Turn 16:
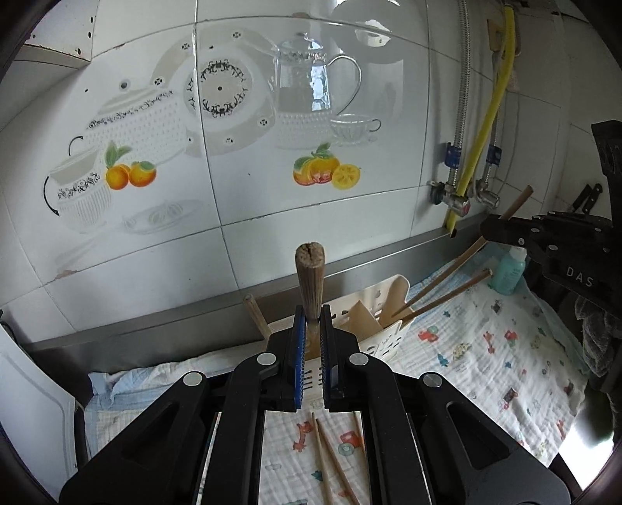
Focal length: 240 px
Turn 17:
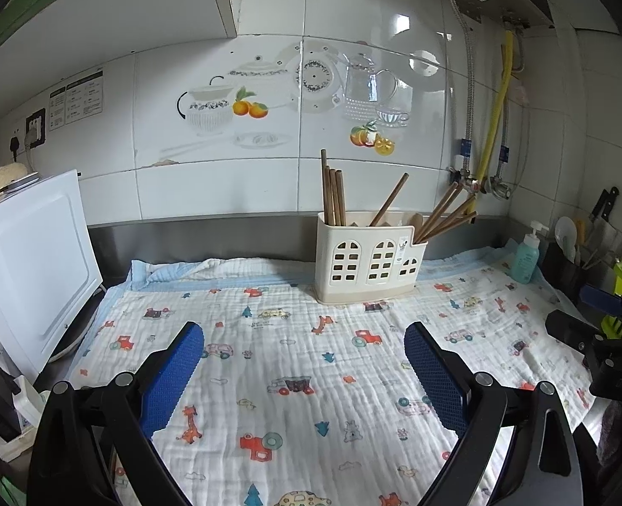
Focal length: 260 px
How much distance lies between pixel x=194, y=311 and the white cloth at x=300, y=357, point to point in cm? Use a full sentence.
Measured in 3D, the distance from pixel x=194, y=311 to the white cloth at x=300, y=357 is 19cm.

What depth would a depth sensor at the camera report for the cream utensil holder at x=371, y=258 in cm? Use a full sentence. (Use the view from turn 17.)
The range from the camera to the cream utensil holder at x=371, y=258 is 40cm.

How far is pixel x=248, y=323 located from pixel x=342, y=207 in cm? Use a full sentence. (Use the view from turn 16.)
Pixel x=342, y=207 lies at a distance from pixel x=248, y=323 of about 23cm.

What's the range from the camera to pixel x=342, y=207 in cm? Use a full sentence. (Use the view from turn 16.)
The z-distance from the camera to pixel x=342, y=207 is 34cm.

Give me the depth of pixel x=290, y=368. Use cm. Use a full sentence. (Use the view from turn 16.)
Looking through the camera, pixel x=290, y=368 is about 7cm away.

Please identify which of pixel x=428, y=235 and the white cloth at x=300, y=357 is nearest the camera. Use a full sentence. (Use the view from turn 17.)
Weighing pixel x=428, y=235 against the white cloth at x=300, y=357 for camera distance, the nearer is the white cloth at x=300, y=357.

